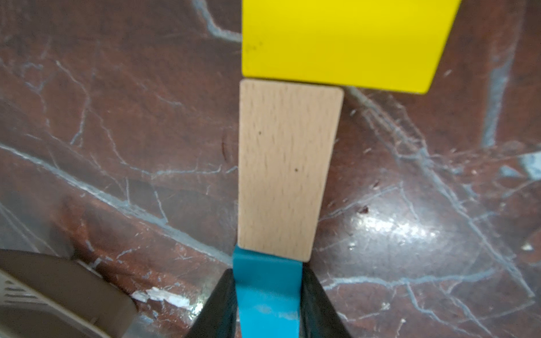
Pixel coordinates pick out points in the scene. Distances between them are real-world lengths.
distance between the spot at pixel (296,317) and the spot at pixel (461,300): 7.4 cm.
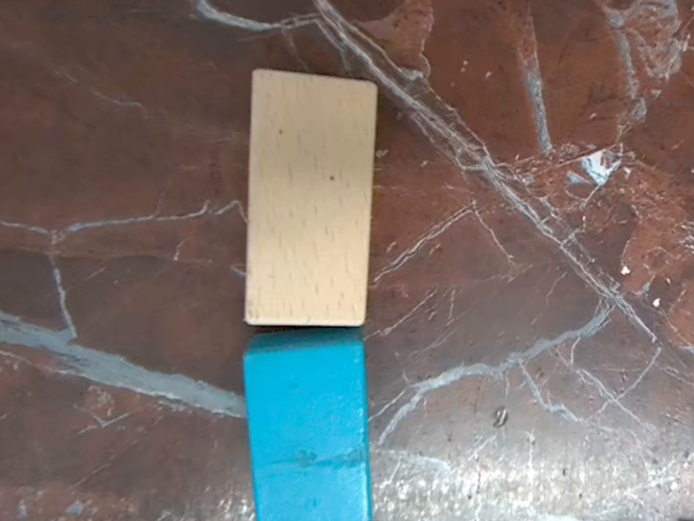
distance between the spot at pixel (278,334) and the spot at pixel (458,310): 5.0 cm.
